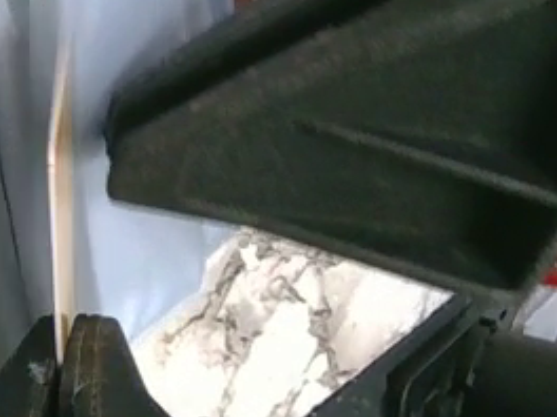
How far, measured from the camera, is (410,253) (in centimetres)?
18.1

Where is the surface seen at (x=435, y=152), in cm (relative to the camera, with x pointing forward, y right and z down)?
(16.9, 2.7, -1.0)

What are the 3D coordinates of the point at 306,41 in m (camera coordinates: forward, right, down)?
(0.158, 0.004, -0.028)

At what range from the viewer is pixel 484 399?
0.470 m

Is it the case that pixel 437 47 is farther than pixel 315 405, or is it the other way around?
pixel 315 405

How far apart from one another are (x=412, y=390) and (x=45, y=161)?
0.286m

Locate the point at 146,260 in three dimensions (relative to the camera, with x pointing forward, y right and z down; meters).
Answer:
(0.199, -0.029, 0.011)

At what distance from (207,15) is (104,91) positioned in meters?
0.037

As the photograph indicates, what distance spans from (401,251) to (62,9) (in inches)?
3.09

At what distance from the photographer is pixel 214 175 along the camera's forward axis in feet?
0.549

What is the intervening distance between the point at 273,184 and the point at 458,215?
1.44 inches

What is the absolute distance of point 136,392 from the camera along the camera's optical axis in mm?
105

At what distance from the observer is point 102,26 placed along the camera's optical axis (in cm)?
17.2

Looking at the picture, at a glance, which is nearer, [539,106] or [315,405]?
[539,106]

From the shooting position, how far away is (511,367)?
1.540 feet

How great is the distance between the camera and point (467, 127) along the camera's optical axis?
171 millimetres

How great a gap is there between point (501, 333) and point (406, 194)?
1.081 ft

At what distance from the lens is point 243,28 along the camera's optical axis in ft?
0.564

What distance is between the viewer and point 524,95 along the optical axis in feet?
0.553

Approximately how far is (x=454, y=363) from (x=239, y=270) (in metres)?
0.232
